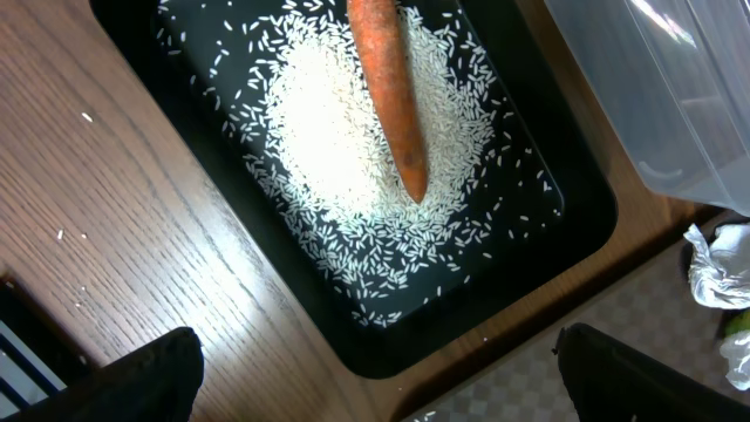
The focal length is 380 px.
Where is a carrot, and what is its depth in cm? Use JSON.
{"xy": [387, 69], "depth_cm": 21.3}
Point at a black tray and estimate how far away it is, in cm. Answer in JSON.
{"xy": [376, 351], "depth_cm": 25.1}
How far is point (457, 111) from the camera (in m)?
0.241
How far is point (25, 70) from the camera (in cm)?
22.3
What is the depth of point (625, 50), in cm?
19.9
